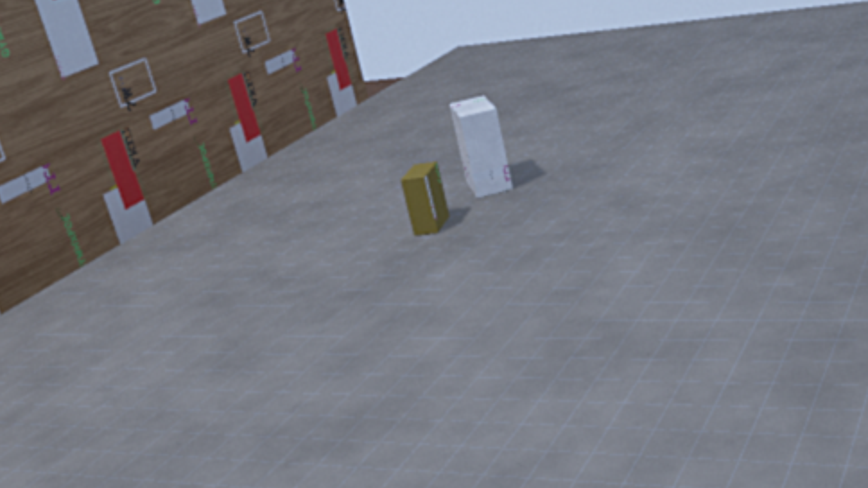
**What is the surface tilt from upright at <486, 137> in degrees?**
0

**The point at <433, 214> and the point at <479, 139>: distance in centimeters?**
9.5

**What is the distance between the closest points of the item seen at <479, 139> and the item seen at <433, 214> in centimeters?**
4.4

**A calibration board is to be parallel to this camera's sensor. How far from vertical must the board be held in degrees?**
19

